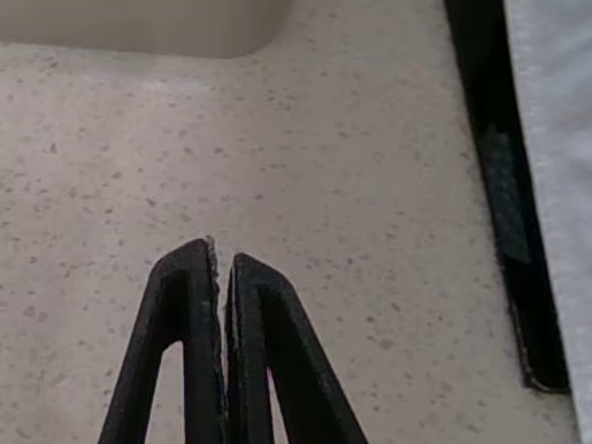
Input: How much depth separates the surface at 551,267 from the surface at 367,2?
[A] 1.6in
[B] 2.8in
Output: [B] 2.8in
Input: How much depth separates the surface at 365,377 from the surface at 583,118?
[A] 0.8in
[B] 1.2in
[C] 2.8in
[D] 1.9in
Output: [C] 2.8in
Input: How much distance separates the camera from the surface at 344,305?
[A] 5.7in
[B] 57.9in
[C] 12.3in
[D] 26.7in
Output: [C] 12.3in
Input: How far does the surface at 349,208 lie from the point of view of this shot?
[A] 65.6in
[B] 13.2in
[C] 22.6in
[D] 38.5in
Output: [B] 13.2in
